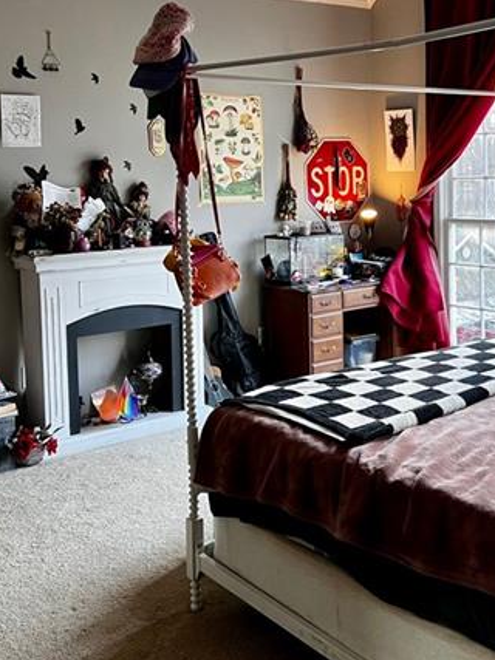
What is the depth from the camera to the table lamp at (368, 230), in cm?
590.2
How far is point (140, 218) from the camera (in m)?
4.793
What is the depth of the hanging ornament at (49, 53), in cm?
454.7
